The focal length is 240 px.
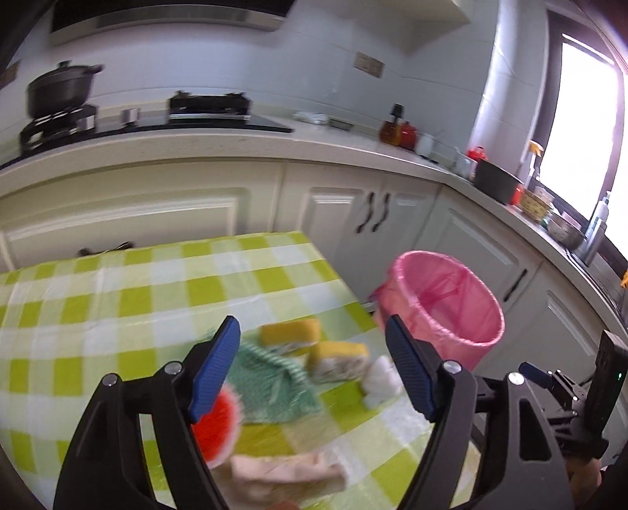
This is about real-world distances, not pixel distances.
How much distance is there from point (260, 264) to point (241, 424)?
267mm

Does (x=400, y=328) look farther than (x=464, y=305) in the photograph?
No

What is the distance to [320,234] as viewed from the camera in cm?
61.5

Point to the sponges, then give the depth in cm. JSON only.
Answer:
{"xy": [339, 356], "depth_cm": 24.3}

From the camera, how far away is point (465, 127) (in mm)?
772

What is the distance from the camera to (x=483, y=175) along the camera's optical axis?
0.608 m

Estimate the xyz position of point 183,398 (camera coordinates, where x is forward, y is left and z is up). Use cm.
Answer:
(6.1, 4.2, -4.6)

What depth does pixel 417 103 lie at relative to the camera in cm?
94.6

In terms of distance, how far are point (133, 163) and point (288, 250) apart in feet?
1.083

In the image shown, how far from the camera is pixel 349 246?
705 millimetres

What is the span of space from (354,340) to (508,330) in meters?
0.637

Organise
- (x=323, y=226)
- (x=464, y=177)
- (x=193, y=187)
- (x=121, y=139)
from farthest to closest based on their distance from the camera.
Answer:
(x=464, y=177) > (x=323, y=226) > (x=193, y=187) > (x=121, y=139)

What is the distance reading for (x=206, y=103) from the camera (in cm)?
45.9

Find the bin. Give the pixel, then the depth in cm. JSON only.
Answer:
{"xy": [444, 306], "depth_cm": 47.8}

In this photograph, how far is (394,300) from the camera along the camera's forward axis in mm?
351

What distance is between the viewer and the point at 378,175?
0.582 metres

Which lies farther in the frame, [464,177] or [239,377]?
[464,177]

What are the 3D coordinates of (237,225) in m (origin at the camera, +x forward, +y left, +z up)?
(0.484, 0.156, 0.068)

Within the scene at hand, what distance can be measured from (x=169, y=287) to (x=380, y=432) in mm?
346
